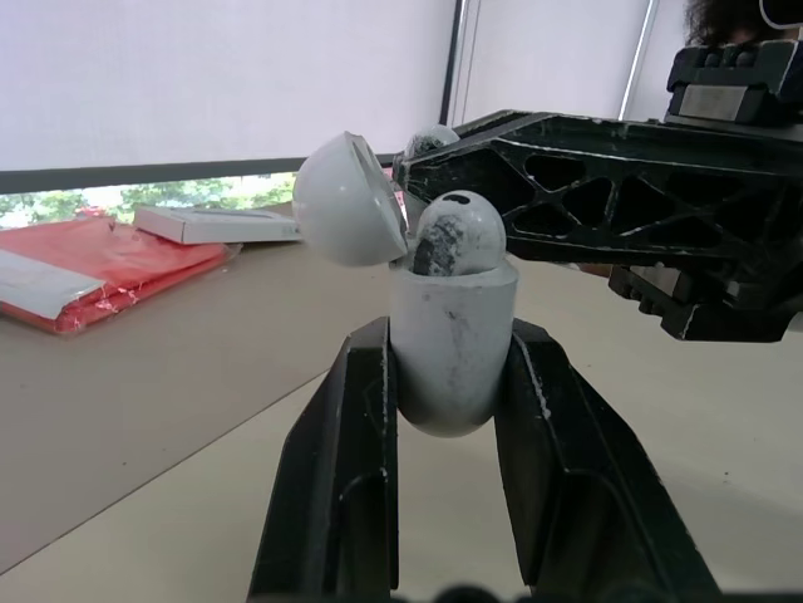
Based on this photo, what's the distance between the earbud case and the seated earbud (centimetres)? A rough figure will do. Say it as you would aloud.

two centimetres

